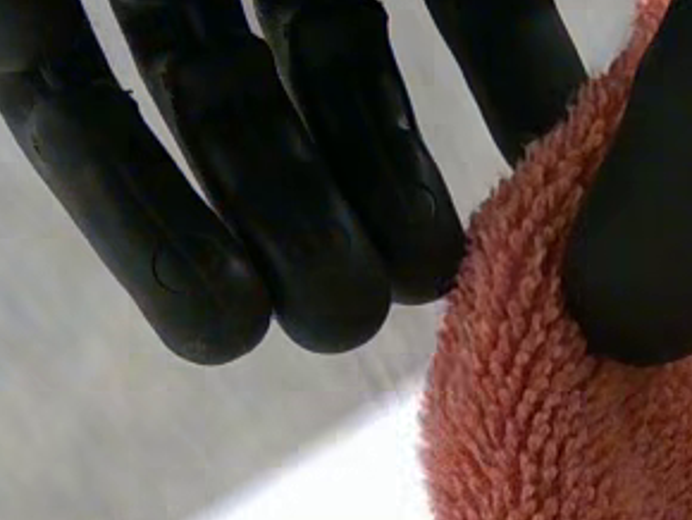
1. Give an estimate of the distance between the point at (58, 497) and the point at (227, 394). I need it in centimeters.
13.9cm
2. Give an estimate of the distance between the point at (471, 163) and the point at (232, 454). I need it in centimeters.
30.0cm
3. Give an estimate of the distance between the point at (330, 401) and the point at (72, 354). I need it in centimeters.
19.6cm
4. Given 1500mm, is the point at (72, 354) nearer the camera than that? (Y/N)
Y
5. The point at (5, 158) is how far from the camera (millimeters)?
641mm
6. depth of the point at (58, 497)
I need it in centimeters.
66.9cm
